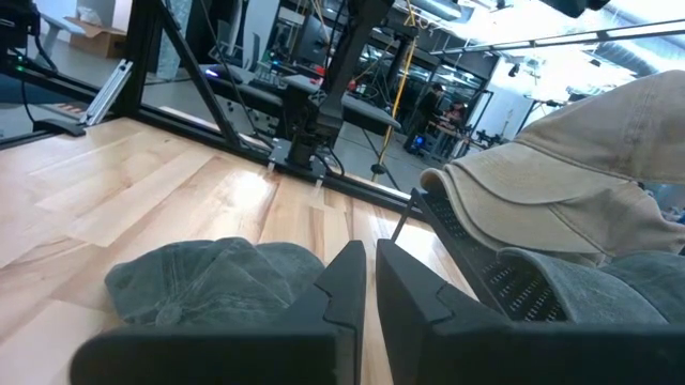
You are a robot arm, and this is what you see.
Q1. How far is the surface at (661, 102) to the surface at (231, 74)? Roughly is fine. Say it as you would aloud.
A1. One hundred twelve centimetres

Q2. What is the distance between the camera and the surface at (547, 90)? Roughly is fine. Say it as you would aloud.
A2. Four hundred seventy-three centimetres

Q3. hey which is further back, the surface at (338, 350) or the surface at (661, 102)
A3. The surface at (661, 102)

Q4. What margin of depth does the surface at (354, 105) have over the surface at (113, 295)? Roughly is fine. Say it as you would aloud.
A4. One hundred one centimetres

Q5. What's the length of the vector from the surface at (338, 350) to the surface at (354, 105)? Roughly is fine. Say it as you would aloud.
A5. One hundred twenty-nine centimetres

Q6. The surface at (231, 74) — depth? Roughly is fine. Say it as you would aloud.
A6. One hundred sixteen centimetres

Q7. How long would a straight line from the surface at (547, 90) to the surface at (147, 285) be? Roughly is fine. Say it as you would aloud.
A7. Five hundred sixty centimetres

